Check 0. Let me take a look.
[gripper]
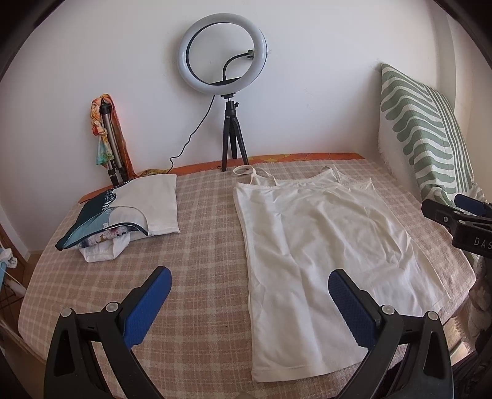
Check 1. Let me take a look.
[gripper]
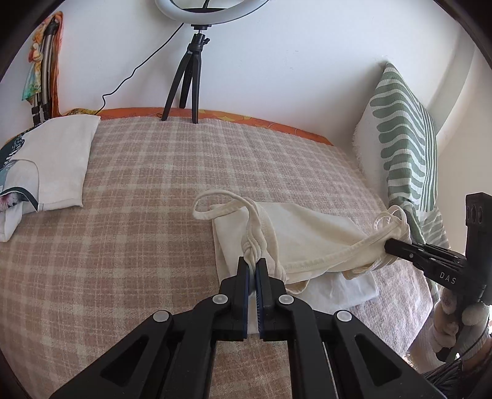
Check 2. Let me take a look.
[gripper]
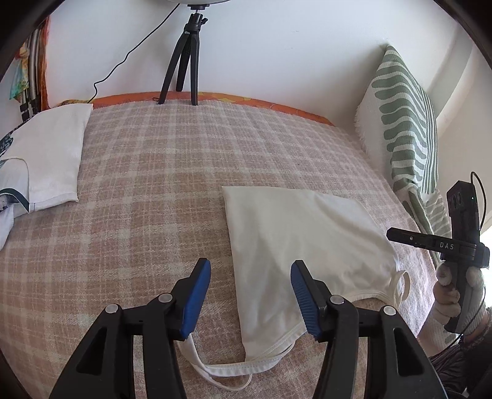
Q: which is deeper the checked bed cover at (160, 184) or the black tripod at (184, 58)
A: My answer is the black tripod.
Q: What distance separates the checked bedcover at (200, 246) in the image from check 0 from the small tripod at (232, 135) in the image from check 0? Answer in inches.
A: Approximately 14.6 in.
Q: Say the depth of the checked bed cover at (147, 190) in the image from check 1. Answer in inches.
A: Looks like 8.5 in.
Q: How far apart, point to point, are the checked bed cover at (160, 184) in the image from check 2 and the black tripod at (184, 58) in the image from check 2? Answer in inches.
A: ~12.2 in
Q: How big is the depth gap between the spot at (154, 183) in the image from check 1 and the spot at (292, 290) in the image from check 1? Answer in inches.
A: 2.2 in more distance.
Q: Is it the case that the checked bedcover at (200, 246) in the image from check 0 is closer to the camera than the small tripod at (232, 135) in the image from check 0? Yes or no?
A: Yes.
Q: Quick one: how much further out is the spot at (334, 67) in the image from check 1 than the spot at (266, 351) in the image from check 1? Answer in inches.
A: Depth difference is 9.8 in.
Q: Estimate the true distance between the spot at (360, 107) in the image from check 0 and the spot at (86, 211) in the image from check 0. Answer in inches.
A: Estimated: 37.1 in.
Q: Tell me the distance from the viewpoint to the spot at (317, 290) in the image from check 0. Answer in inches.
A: I'd estimate 9.1 in.
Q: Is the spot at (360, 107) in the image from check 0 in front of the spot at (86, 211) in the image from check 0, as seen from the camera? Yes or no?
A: No.
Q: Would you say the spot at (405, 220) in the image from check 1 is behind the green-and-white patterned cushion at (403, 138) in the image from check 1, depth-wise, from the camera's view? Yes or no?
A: No.
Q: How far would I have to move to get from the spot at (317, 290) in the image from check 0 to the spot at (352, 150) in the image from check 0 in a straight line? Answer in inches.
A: About 25.5 in apart.
